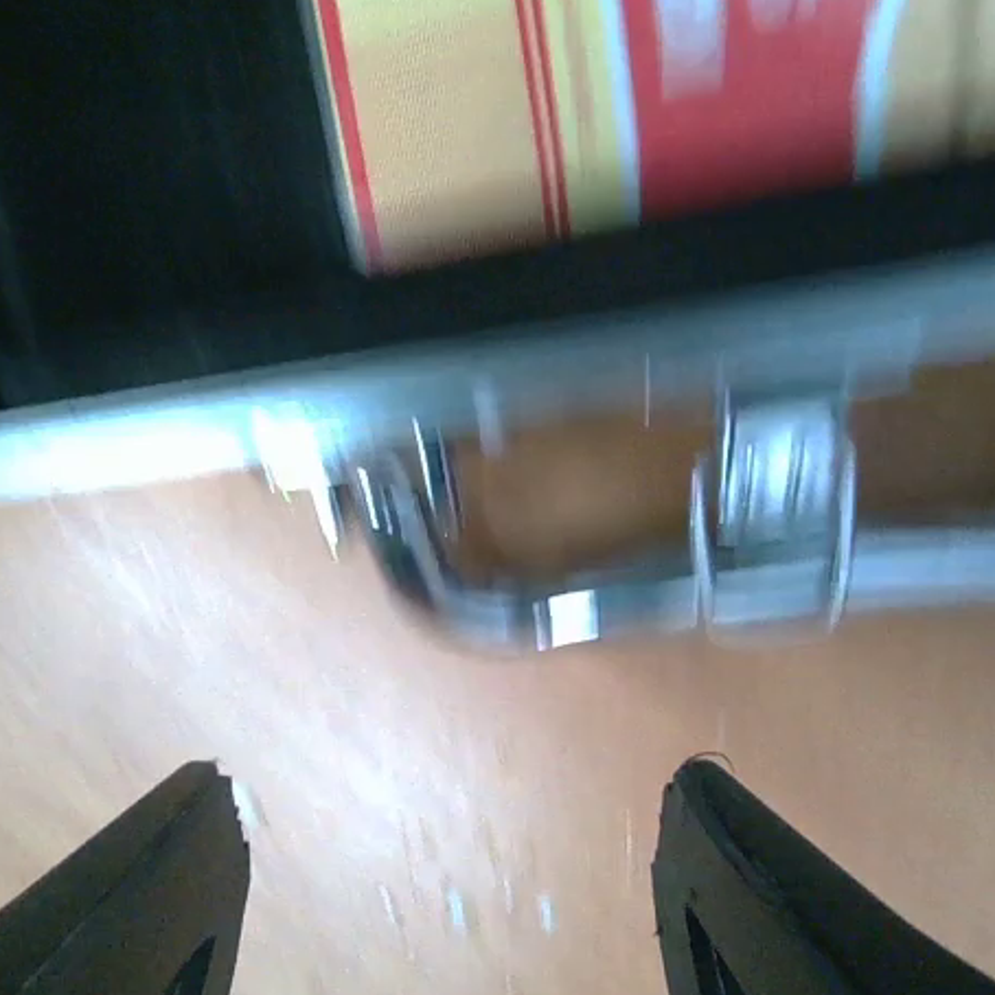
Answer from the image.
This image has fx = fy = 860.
sideways offset of the handle at (614, 579) from fingertips: Right 1.0 inches.
the handle at (614, 579) up/down from approach axis (gripper frame): Up 0.2 inches.
TCP approach offset of the handle at (614, 579): 1.6 inches.
